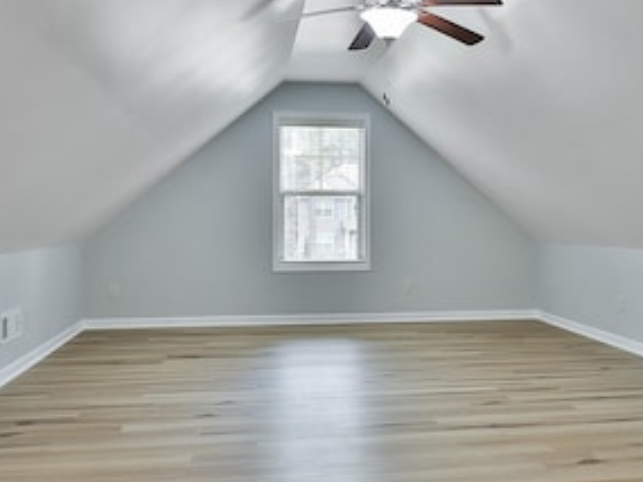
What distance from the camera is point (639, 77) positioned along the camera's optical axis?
9.48ft

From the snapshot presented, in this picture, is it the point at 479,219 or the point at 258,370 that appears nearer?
the point at 258,370

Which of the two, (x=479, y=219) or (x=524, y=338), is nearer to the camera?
(x=524, y=338)

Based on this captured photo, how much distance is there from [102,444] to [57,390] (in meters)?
1.13

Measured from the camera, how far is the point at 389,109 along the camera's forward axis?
20.5 ft

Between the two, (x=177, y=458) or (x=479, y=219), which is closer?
(x=177, y=458)

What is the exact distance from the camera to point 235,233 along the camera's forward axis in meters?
6.22

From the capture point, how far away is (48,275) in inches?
200

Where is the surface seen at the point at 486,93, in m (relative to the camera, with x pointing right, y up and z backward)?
(1.05, 0.94, -4.23)

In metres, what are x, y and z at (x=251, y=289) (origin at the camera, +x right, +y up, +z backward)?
(-0.62, -0.43, -6.26)

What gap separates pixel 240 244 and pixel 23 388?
2.52 meters

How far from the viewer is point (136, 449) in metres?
2.93

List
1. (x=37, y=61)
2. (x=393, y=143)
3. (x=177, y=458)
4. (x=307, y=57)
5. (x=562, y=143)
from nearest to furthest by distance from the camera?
(x=37, y=61) < (x=177, y=458) < (x=562, y=143) < (x=307, y=57) < (x=393, y=143)

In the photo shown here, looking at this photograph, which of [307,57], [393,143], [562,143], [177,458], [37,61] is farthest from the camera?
[393,143]

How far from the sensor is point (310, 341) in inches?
212

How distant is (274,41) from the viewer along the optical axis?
4.23 meters

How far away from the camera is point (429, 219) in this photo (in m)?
6.41

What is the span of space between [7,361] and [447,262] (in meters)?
3.81

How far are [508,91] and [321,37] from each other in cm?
144

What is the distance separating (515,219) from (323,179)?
1.86 m

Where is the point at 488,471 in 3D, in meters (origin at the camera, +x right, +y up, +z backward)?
(0.63, -0.87, -2.57)

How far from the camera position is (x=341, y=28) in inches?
176

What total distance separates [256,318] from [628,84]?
4066mm
